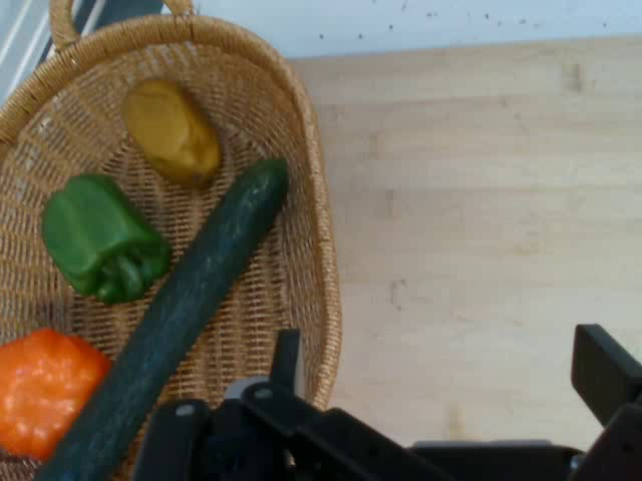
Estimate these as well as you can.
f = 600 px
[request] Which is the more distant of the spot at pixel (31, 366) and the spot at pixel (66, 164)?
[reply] the spot at pixel (66, 164)
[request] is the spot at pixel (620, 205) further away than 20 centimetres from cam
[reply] yes
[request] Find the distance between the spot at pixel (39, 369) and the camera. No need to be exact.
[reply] around 38 centimetres
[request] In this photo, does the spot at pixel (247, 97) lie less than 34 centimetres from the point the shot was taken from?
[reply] no
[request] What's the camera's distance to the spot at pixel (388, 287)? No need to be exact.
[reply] around 43 centimetres
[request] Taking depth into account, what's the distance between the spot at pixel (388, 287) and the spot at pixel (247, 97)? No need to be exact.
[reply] around 18 centimetres
